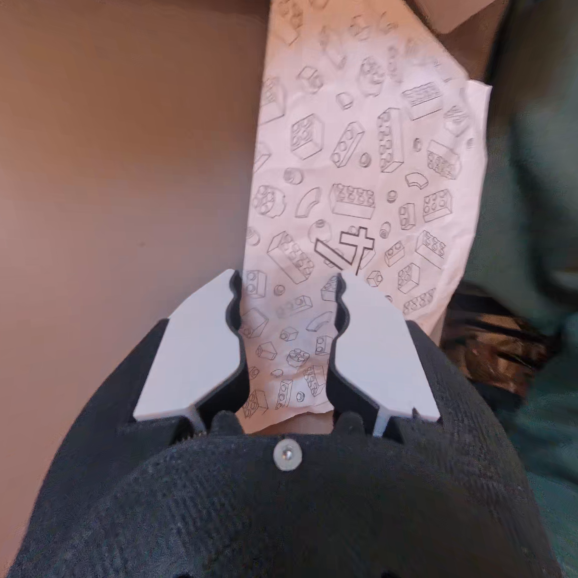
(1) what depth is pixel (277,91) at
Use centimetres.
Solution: 11.1 cm
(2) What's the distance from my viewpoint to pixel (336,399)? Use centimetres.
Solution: 7.5 cm
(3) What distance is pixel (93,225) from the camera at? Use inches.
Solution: 4.2 in
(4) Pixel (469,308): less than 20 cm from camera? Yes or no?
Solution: No
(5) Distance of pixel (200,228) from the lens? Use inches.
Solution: 5.1 in
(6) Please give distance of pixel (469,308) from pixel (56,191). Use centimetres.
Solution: 47.9 cm
